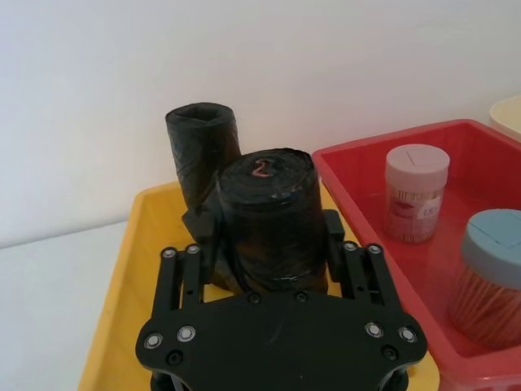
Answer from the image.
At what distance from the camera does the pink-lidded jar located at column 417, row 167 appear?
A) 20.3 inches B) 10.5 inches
B)
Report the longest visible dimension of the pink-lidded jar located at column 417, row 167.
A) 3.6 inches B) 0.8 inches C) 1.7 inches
A)
